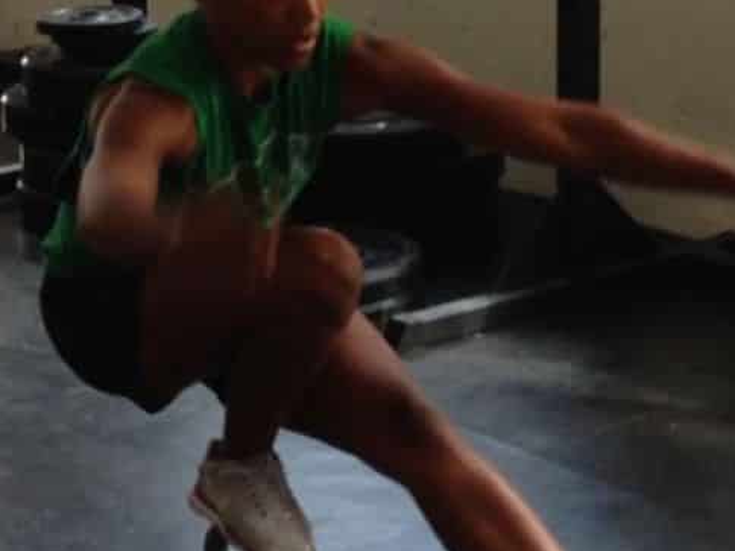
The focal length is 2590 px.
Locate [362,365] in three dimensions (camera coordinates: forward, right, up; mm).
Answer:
(2447, -5, -84)

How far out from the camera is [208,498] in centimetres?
254

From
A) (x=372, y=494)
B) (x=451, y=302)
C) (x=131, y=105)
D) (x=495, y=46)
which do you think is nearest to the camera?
(x=131, y=105)

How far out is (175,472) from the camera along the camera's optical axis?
352 cm

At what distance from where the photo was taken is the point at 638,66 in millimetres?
4655

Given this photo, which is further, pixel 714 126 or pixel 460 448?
pixel 714 126

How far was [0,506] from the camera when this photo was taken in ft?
11.2

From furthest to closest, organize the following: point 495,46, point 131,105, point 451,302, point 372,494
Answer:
point 495,46 → point 451,302 → point 372,494 → point 131,105

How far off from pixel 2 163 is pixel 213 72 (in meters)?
3.07

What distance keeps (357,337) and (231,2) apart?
0.36 metres

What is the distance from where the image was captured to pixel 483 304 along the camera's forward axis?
4.12 meters

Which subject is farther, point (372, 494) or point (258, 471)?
point (372, 494)

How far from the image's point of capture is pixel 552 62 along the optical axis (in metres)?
4.82

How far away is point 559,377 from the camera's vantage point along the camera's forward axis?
3882 mm

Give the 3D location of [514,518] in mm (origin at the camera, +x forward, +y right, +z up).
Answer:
(2400, 136, -225)

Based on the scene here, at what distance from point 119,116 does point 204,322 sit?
24 centimetres

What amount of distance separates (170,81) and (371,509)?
1159 millimetres

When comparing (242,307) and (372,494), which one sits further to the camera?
(372,494)

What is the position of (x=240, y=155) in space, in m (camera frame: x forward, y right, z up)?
(2.39, -0.12, 0.11)

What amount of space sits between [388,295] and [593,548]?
1.07m

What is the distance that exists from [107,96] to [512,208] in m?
2.55

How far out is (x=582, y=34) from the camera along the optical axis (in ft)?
13.6

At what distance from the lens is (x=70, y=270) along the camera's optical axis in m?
2.45
